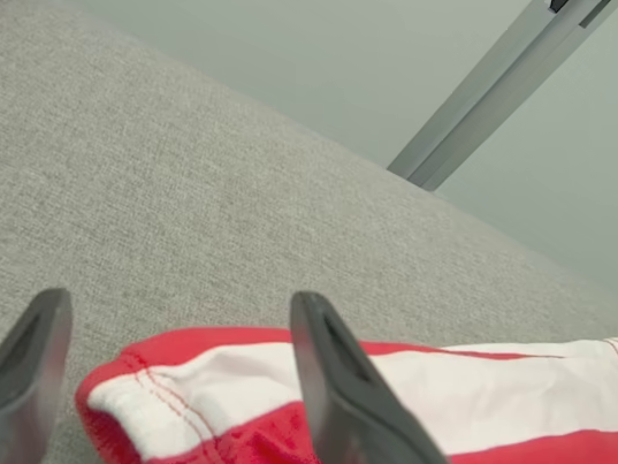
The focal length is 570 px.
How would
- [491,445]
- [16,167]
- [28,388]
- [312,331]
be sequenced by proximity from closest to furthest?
[28,388] → [312,331] → [16,167] → [491,445]

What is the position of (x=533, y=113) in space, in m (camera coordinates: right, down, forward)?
(0.236, -0.127, 0.706)

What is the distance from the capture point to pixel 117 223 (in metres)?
0.199

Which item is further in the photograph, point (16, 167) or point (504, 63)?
point (504, 63)

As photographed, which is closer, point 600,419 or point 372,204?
point 600,419

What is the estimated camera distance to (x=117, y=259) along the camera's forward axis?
7.35 inches

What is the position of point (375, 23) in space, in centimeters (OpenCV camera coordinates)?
(6.3, -21.3, 63.1)

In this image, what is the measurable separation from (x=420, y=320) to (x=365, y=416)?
191 millimetres

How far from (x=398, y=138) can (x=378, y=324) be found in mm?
491

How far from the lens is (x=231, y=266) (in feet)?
0.719

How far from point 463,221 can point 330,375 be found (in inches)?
13.29

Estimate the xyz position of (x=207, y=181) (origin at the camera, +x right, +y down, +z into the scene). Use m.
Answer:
(-0.045, -0.023, 0.253)

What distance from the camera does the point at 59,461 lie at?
0.424ft

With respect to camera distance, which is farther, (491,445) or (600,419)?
(600,419)

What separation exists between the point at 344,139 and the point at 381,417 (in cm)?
64.4

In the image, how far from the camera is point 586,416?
0.852ft

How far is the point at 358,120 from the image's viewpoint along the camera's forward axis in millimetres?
695

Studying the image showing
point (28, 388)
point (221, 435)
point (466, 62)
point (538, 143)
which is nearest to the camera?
point (28, 388)

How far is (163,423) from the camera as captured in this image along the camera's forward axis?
12.3 cm

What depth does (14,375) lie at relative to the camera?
0.243 feet

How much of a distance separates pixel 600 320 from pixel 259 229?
258mm

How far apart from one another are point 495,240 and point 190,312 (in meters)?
0.275

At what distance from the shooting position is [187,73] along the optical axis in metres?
0.339
